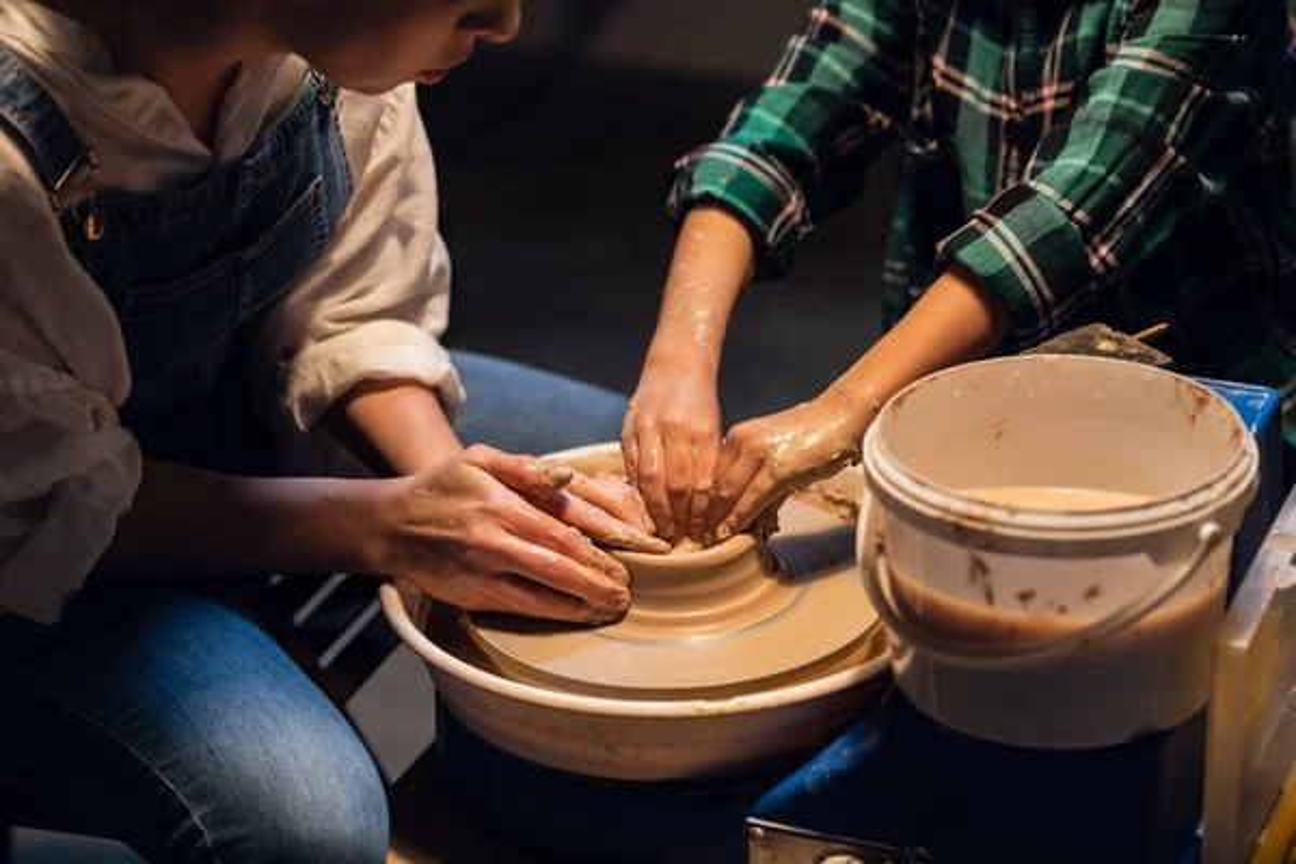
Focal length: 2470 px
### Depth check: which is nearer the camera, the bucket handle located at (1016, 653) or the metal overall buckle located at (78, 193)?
Going with the bucket handle.

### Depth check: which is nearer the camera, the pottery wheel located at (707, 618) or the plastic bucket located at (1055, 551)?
Going with the plastic bucket.

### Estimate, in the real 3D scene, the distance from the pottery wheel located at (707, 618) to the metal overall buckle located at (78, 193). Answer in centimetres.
My estimate is 49.2 centimetres.

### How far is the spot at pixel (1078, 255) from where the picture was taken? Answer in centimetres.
The spot at pixel (1078, 255) sits about 171.7 centimetres away.

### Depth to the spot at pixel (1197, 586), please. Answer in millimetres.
Depth: 1296 millimetres.

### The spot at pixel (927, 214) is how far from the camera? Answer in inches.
79.0 inches or so.

